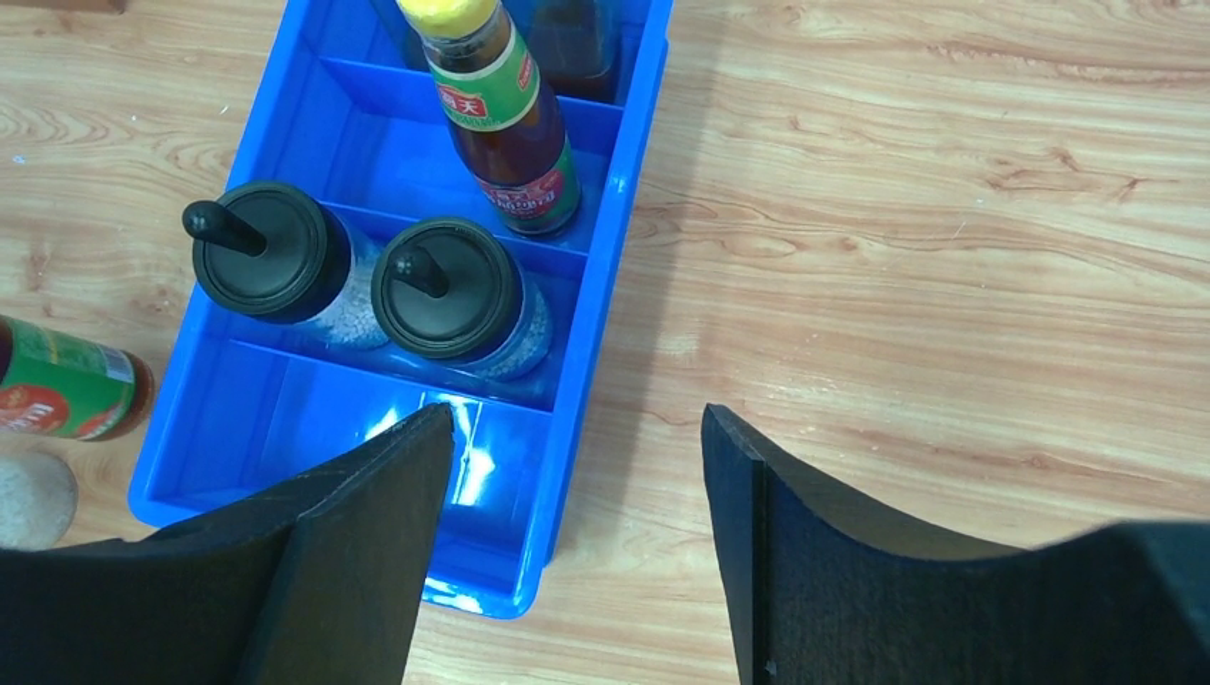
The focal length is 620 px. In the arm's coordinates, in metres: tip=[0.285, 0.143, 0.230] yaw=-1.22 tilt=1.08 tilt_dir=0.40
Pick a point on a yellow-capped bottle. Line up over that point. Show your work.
Yellow-capped bottle: at (497, 96)
Spot straight below the gripper: (617, 449)
Gap right in the image ≈ -0.038 m
Gap up in the image ≈ 0.128 m
Image right, in the arm's axes = (cos(yaw), sin(yaw)) = (cos(-1.22), sin(-1.22)) = (0.344, -0.939)
Image up, in the arm's axes = (-sin(yaw), cos(yaw)) = (0.939, 0.344)
Move = gap right · image right + gap up · image up = -0.038 · (0.344, -0.939) + 0.128 · (0.939, 0.344) = (0.107, 0.080) m
Goal = tip + move = (0.285, 0.143) + (0.107, 0.080) = (0.392, 0.223) m
Length of the move = √(0.107² + 0.080²) = 0.134 m
Lined up to begin with (within 0.02 m)? 0.134 ≥ 0.02, so no
